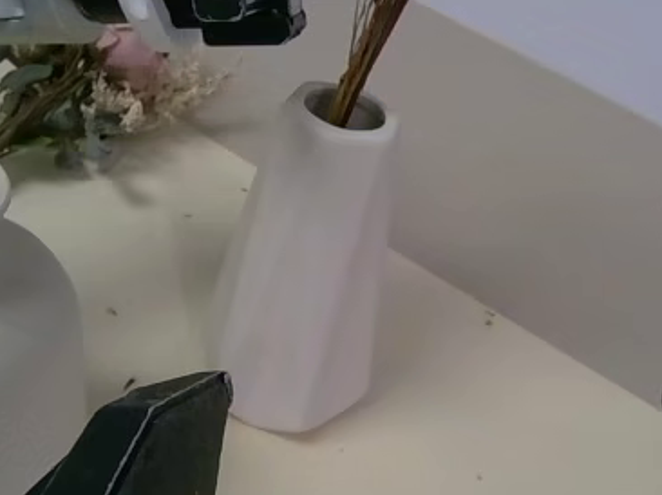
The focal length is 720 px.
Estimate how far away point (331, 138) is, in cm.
24.7
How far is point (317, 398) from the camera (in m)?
0.320
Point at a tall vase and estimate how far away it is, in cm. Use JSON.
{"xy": [299, 288], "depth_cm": 28.2}
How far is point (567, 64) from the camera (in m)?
0.704
